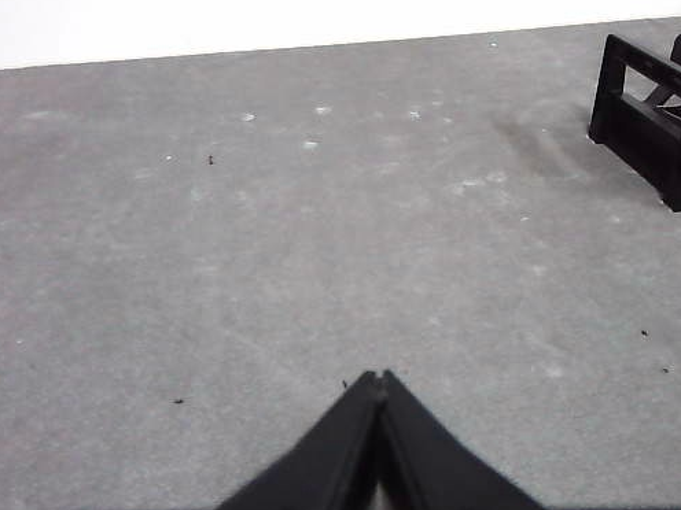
**For this photo, is the surface at (x=257, y=433) or the surface at (x=206, y=23) closer to the camera?**
Pretty sure it's the surface at (x=257, y=433).

**Which one is closer to the lens, the surface at (x=464, y=70) or the surface at (x=272, y=121), in this image?**
The surface at (x=272, y=121) is closer.

**I'm trying to tell which is farther from the camera, the surface at (x=544, y=495) or the surface at (x=363, y=487).**
the surface at (x=544, y=495)

